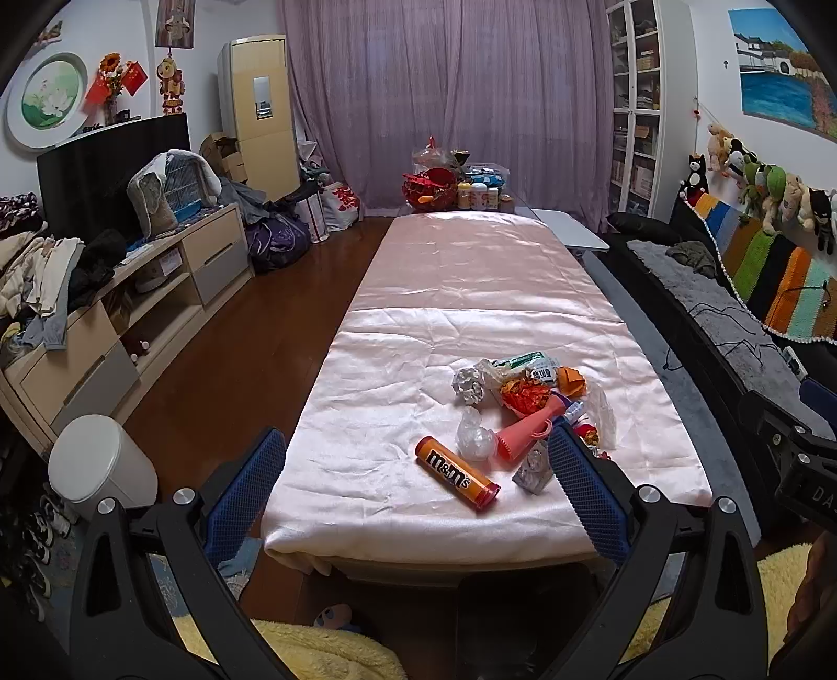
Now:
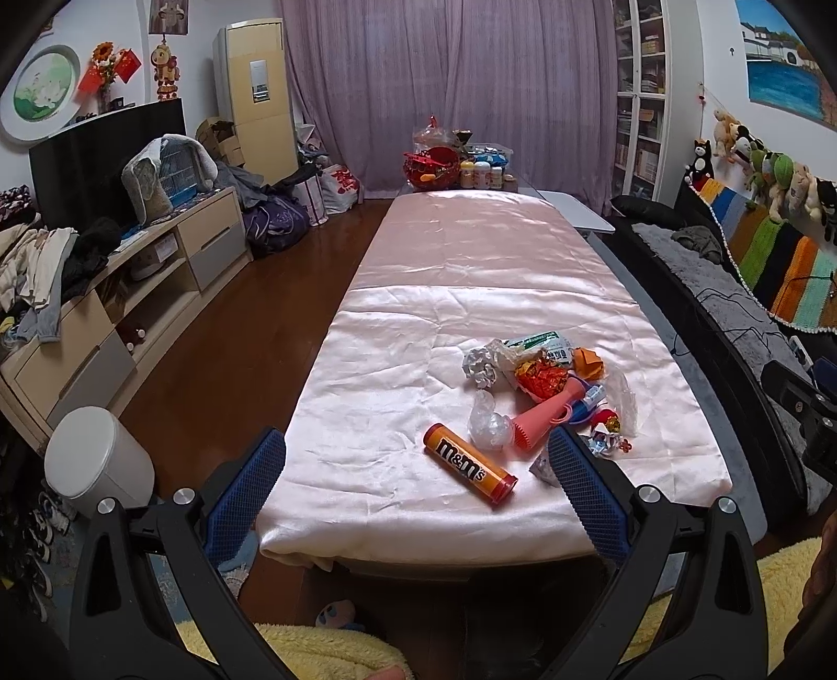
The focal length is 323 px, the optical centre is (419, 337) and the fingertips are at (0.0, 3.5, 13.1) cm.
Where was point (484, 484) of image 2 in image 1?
[469, 491]
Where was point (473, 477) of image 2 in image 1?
[459, 485]
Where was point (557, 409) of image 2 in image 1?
[539, 424]
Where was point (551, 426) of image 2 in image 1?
[533, 439]
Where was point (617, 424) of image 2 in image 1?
[596, 438]
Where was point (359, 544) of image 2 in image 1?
[355, 545]
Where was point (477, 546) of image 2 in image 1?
[463, 547]
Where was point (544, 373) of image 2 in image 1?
[527, 391]
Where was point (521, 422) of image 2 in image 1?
[504, 436]
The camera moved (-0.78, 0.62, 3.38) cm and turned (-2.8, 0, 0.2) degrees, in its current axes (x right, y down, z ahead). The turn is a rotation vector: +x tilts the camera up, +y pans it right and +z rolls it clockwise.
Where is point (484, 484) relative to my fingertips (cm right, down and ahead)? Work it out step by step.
Same point in image 1: (469, 491)
Lens distortion: small
Corrected for the turn = (469, 491) rotated by (2.8, 0, -0.2) degrees = (468, 472)
Shift in x = 468 - 484 = -16 px
Pixels from centre = 468 - 419 = 49 px
Depth = (focal length · move right - pixels from centre · move ahead) / shift = (323 · (-0.78) - 49 · 3.38) / (-16) = (-251.94 - 165.62) / (-16) = -417.56 / (-16) = 26.1 cm
Right of the camera ≈ 5.7 cm
Down from the camera ≈ 13.0 cm
Offset = (right, down, depth) - fingertips = (5.7, 13.0, 26.1) - (0.0, 3.5, 13.1) = (5.7, 9.5, 13.0) cm
Between the fingers? no
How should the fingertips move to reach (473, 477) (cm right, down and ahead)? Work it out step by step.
Same point in image 1: (459, 485)
Lens distortion: too large to triangulate
Estimated depth ≈ 26.7 cm
Right of the camera ≈ 4.9 cm
Down from the camera ≈ 12.6 cm
Offset = (right, down, depth) - fingertips = (4.9, 12.6, 26.7) - (0.0, 3.5, 13.1) = (4.9, 9.1, 13.6) cm
Between the fingers? no
